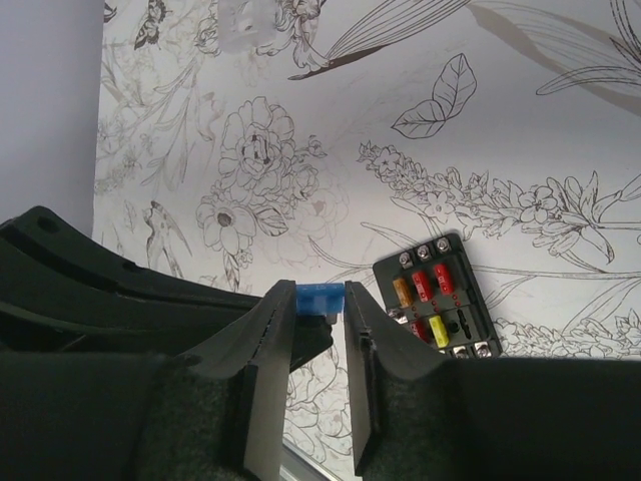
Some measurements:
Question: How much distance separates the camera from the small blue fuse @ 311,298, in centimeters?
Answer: 15.2 cm

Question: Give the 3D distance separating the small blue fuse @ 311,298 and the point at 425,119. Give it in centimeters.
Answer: 18.0 cm

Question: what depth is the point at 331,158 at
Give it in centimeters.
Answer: 32.8 cm

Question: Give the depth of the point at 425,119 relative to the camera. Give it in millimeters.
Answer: 276 mm

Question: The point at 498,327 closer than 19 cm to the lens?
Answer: No

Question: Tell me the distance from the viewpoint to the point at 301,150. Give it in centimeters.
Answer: 34.8 cm

